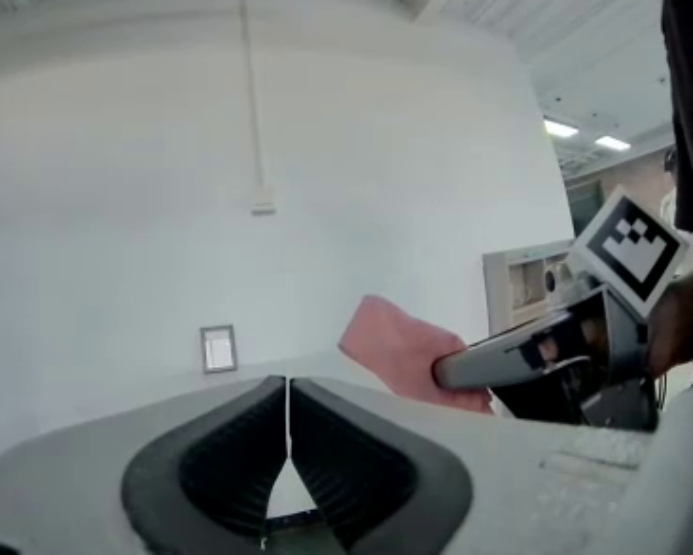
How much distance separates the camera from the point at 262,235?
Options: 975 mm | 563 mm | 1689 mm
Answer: 975 mm
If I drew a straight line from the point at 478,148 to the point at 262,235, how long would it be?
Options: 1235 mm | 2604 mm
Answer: 1235 mm
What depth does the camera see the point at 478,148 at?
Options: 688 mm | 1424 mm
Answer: 1424 mm
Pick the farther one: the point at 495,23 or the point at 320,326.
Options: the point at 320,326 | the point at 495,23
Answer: the point at 495,23
